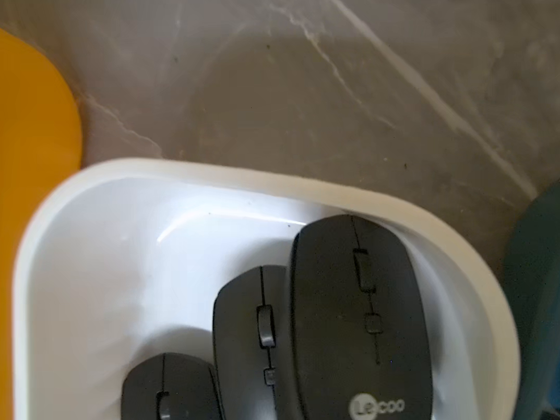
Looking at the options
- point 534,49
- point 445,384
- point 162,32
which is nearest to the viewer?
point 445,384

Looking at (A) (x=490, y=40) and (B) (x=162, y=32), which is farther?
(B) (x=162, y=32)

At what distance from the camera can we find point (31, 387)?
12.2 cm

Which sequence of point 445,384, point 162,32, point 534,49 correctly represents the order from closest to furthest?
point 445,384 → point 534,49 → point 162,32

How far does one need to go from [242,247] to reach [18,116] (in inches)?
3.96

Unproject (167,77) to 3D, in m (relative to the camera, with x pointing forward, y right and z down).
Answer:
(0.171, -0.053, -0.057)

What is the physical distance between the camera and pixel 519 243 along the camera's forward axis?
5.32 inches

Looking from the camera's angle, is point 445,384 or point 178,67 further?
point 178,67

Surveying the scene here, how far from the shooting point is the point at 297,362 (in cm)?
11.6

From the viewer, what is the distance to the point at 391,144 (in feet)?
0.516

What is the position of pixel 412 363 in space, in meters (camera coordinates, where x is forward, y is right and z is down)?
(0.123, 0.048, 0.052)

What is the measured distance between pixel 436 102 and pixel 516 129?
0.034 metres

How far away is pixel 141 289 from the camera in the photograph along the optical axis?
0.174 meters

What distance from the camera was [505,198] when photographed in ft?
0.494

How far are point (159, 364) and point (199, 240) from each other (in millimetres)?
60

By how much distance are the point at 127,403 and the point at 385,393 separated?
126 millimetres

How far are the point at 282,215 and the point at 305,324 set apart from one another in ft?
0.177

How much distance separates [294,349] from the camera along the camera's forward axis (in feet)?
0.383

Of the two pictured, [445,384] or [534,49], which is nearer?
[445,384]

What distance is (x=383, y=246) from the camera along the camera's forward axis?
13.5cm

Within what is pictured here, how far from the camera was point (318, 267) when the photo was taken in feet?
0.416

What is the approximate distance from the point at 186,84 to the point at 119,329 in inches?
4.50

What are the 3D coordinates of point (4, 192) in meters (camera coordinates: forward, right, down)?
(0.130, -0.102, -0.006)
